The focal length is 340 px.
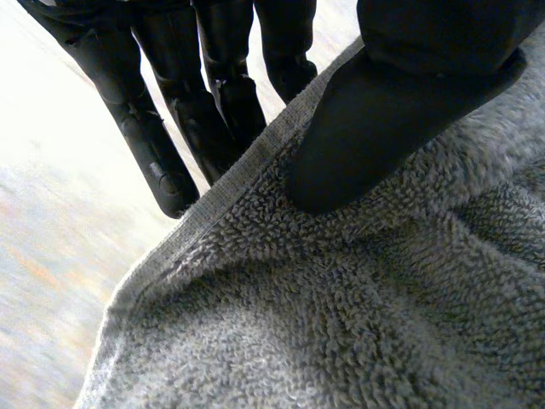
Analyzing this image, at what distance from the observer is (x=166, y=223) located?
0.684 metres

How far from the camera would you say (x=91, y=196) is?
0.661m

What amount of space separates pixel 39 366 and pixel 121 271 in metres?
0.212

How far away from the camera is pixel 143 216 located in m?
0.673

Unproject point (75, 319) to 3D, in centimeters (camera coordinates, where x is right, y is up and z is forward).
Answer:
(-37.0, -20.9, 62.0)

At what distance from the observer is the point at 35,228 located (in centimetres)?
63.2

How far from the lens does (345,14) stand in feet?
2.811

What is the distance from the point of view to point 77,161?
66.3cm

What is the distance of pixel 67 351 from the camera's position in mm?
608

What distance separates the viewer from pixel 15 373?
58.8cm

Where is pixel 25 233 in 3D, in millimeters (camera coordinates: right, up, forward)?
(-470, -50, 628)

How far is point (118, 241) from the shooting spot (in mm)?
657

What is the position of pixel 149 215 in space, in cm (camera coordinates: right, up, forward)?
(-25.1, -1.6, 67.6)

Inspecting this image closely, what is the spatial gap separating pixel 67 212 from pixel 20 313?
197 millimetres

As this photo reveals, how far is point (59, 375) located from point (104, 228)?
0.273 meters
